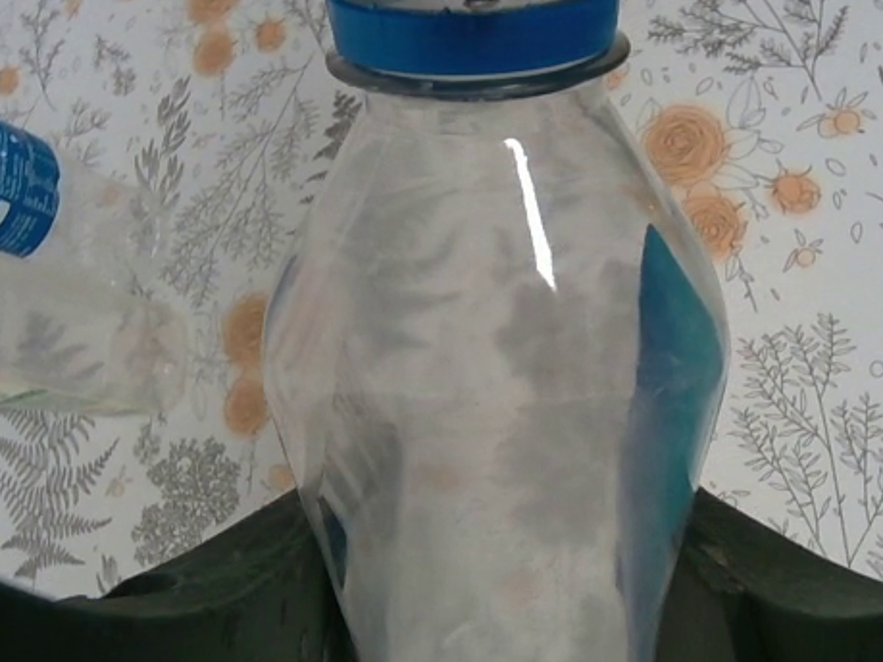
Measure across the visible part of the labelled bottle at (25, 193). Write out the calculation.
Actual span ≈ 5.6 cm
Edges: (10, 253), (39, 139)
Span in pixels = √((39 - 10)² + (253 - 139)²) = 118 px
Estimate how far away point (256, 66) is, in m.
0.434
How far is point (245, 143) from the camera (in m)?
0.426
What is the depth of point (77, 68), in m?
0.477
